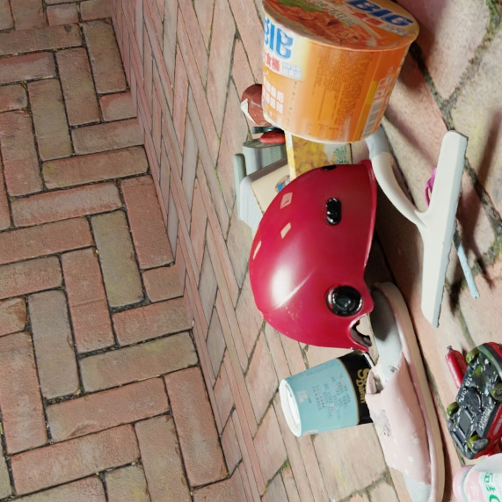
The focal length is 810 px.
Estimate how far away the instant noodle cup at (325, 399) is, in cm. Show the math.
Endpoints: (278, 388), (370, 368)
Actual size ≈ 12.9 cm
Size in pixels = √((370 − 278)² + (388 − 368)²) = 94 px
Depth = focal length × actual size ÷ size in pixels = 810 × 12.9 ÷ 94 = 111.2 cm
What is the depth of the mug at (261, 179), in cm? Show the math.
Endpoints: (249, 139), (255, 231)
Actual size ≈ 14.1 cm
Size in pixels = √((255 − 249)² + (231 − 139)²) = 92 px
Depth = focal length × actual size ÷ size in pixels = 810 × 14.1 ÷ 92 = 124.1 cm
